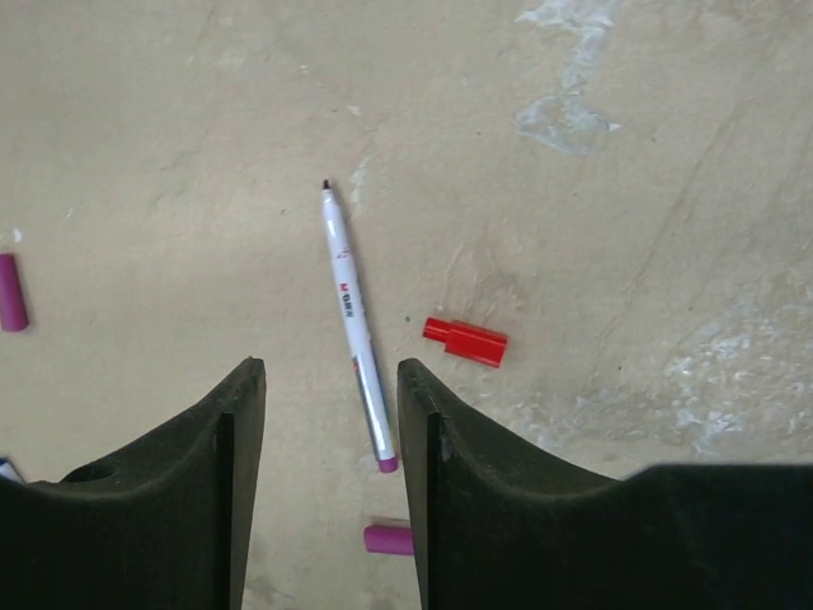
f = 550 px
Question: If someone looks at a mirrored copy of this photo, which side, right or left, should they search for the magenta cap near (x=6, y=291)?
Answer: right

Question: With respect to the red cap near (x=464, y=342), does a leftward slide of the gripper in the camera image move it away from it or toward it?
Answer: away from it

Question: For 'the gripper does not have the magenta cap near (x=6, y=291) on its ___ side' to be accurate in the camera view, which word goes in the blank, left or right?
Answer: right

